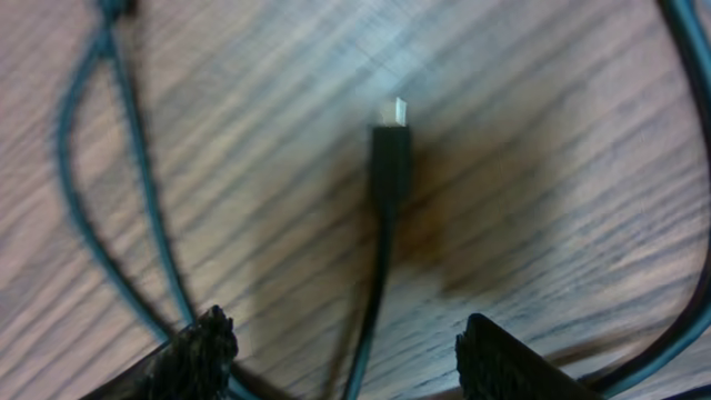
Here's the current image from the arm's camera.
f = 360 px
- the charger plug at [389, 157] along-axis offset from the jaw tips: 1.0 inches
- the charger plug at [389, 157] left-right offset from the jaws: right 0.4 inches
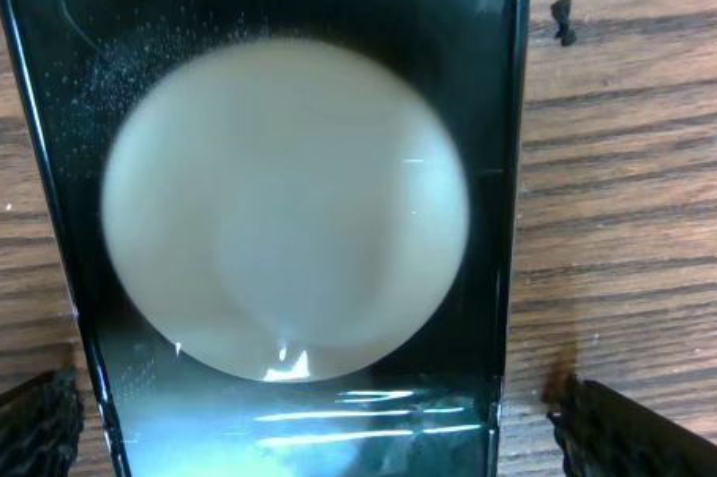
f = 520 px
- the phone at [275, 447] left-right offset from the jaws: left 0.3 inches
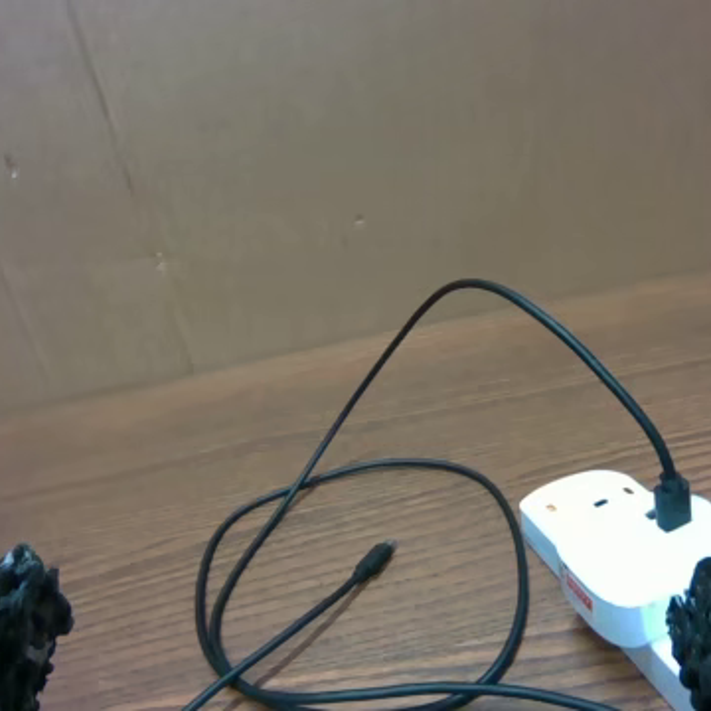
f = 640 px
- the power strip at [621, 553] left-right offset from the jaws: right 3.8 inches
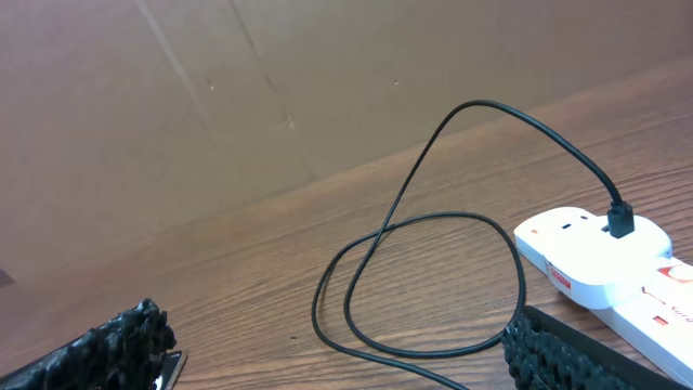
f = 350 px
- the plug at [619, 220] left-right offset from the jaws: right 6.8 inches
